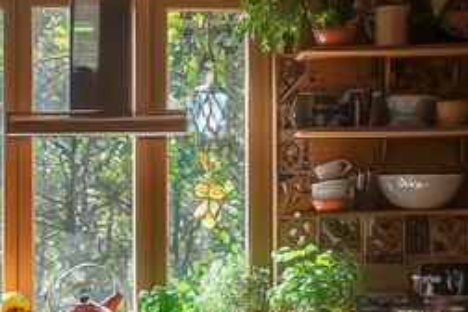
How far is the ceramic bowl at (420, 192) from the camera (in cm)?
465.6
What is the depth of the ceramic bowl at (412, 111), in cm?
466.0
